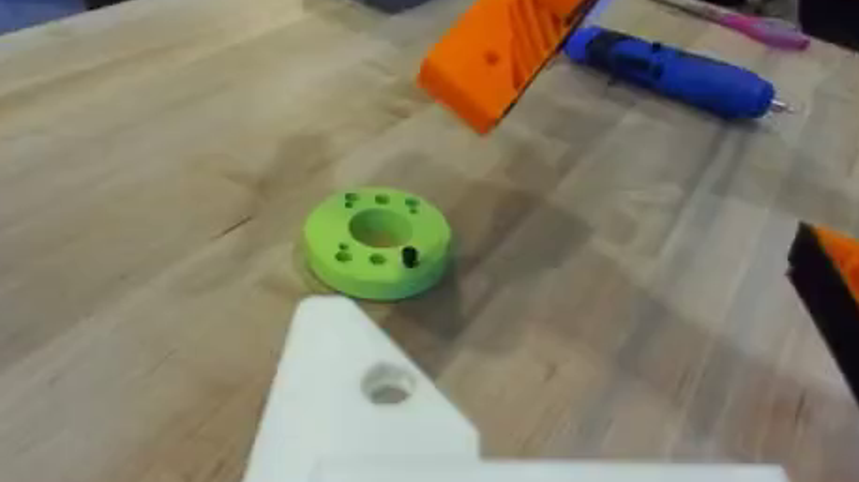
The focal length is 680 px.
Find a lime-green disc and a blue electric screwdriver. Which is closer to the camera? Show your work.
Lime-green disc: pixel (377, 231), depth ≈ 42.8 cm
Blue electric screwdriver: pixel (698, 81), depth ≈ 63.1 cm
Compare the depths: 42.8 < 63.1
Closer to the camera: lime-green disc
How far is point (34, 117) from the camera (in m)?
0.478
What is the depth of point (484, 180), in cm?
50.4
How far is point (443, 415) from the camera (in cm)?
10.9
